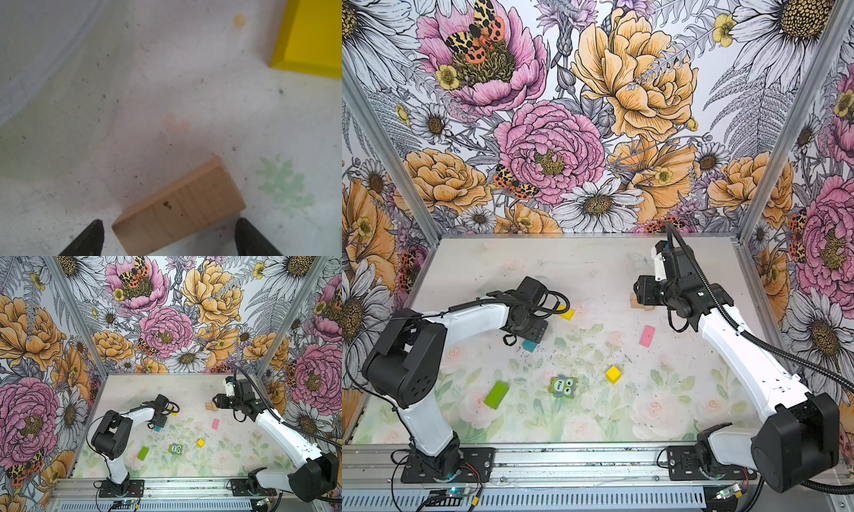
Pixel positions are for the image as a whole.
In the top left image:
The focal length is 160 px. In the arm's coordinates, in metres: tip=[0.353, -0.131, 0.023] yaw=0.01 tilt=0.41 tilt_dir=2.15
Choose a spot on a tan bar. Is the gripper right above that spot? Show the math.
Tan bar: pixel (179, 210)
Where the gripper would land: (168, 230)
Offset right in the image ≈ 0.006 m
Offset up in the image ≈ 0.014 m
Image right, in the arm's axes = (cos(yaw), sin(yaw)) = (cos(0.01), sin(0.01)) = (1.000, 0.010)
Image up, in the arm's axes = (-sin(yaw), cos(yaw)) = (-0.010, 1.000)
Move = offset right × image right + offset up × image up = 0.006 × (1.000, 0.010) + 0.014 × (-0.010, 1.000) = (0.006, 0.014) m
Goal = tip + move = (0.353, -0.131) + (0.006, 0.014) = (0.359, -0.117) m
Length of the move = √(0.006² + 0.014²) = 0.015 m
Lined up (within 0.02 m)? 0.015 < 0.02, so yes
